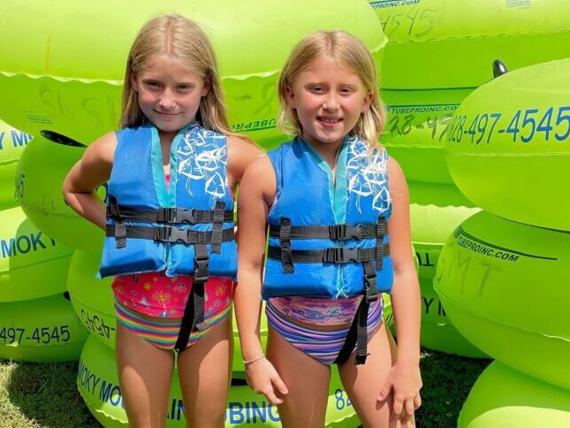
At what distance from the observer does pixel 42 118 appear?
2.61 metres

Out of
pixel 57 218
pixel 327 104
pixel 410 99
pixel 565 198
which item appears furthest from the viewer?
pixel 410 99

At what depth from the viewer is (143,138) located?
6.61ft

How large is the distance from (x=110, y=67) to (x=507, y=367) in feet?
5.83

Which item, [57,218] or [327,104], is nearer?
[327,104]

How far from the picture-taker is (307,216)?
1887 millimetres

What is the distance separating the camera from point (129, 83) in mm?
2049

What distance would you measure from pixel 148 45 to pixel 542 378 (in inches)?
67.5

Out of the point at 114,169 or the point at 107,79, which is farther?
the point at 107,79

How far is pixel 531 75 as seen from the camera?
2559 millimetres

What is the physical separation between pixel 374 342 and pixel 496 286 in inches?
31.0

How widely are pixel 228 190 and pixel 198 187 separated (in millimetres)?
94

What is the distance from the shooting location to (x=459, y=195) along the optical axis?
3815 mm

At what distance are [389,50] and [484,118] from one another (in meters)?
1.38

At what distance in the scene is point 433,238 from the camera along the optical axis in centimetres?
372

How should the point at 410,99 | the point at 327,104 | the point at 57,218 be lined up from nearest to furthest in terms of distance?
the point at 327,104, the point at 57,218, the point at 410,99

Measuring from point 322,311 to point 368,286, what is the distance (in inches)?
5.9

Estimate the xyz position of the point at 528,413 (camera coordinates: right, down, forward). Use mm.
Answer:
(829, 677, 2530)

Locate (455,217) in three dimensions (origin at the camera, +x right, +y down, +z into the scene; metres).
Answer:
(0.85, 0.02, 3.73)

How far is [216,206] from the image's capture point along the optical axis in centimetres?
201

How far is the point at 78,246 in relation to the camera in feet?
10.3

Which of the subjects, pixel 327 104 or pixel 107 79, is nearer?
pixel 327 104

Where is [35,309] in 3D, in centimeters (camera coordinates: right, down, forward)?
(-130, 50, 385)
